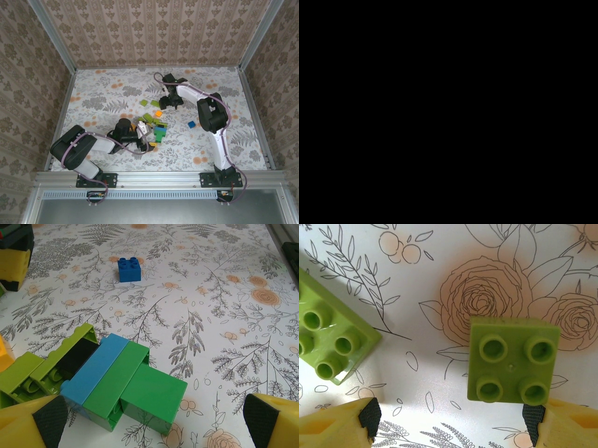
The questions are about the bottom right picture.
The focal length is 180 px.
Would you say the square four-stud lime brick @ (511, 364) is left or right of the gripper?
Right
